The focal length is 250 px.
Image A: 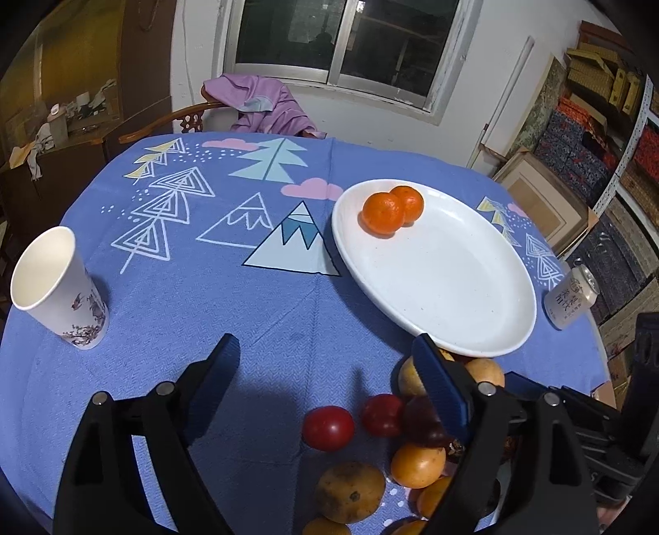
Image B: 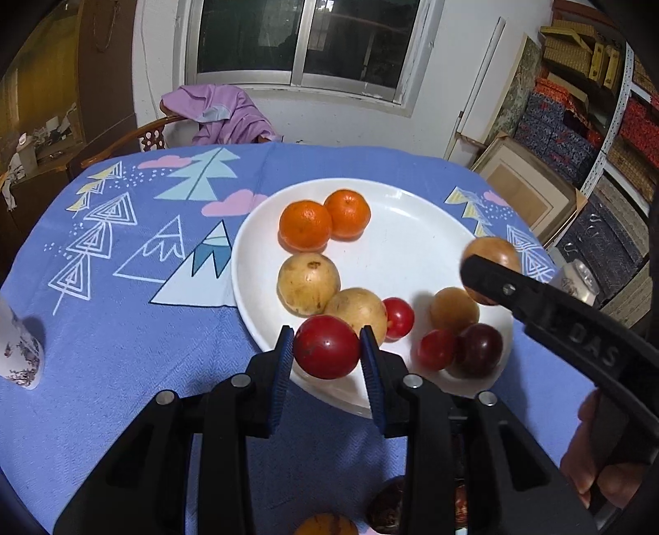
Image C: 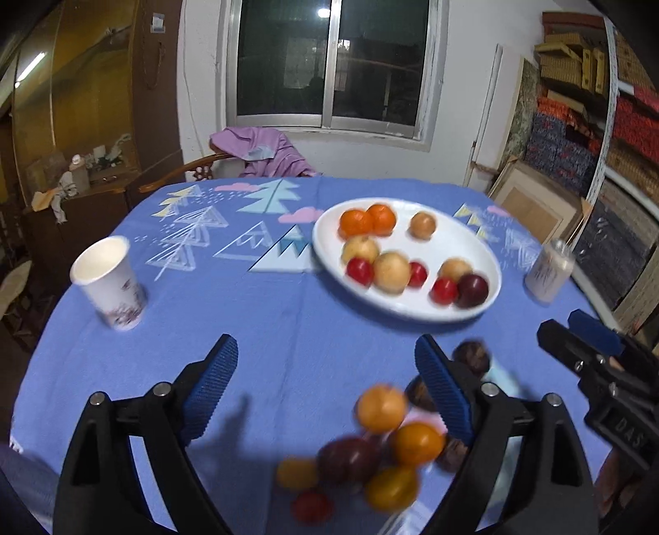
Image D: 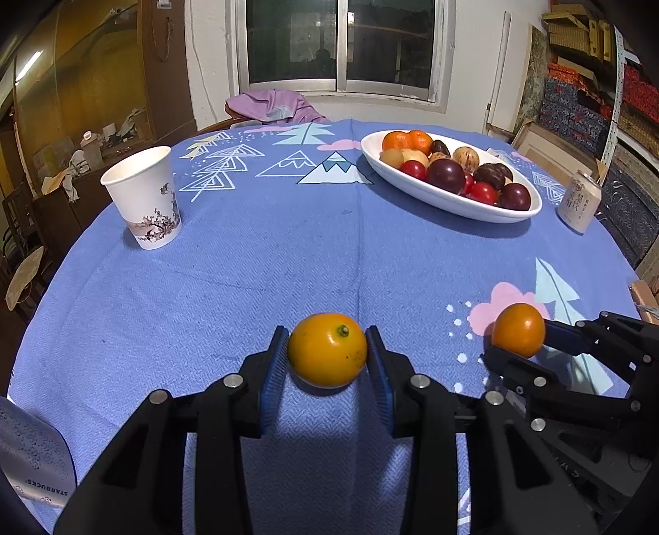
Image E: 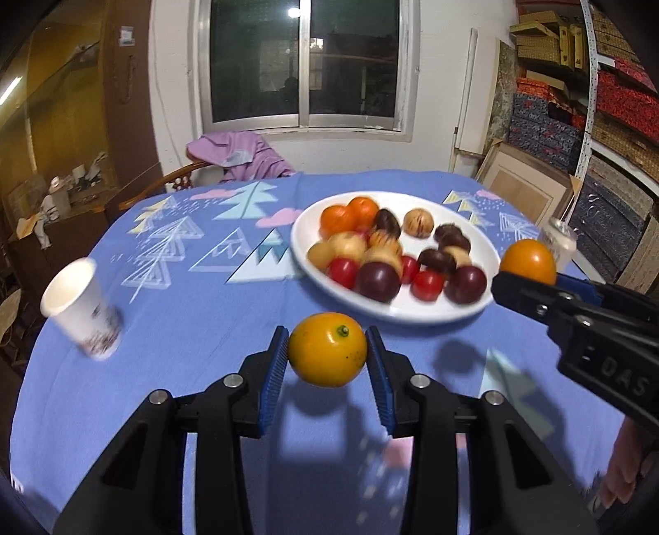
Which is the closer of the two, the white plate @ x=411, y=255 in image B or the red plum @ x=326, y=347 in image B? the red plum
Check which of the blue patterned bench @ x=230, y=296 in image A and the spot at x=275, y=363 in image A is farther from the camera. the blue patterned bench @ x=230, y=296 in image A
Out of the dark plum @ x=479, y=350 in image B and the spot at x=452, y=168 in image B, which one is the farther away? the spot at x=452, y=168 in image B
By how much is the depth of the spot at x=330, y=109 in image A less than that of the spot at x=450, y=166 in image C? 23.4 cm
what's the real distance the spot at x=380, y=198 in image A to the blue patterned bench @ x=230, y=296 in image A about 17.5 cm
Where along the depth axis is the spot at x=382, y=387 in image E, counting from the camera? about 8.2 cm
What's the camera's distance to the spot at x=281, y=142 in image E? about 117.1 cm
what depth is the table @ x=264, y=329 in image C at about 23.7 cm
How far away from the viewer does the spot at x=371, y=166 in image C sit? about 129.7 cm
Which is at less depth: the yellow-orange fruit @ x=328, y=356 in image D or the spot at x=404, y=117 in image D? the yellow-orange fruit @ x=328, y=356 in image D
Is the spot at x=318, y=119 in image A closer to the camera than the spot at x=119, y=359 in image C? no
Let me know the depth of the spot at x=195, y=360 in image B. about 15.4 cm
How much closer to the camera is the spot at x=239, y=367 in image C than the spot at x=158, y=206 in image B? 4.6 cm
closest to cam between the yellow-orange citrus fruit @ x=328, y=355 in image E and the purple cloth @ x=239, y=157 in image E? the yellow-orange citrus fruit
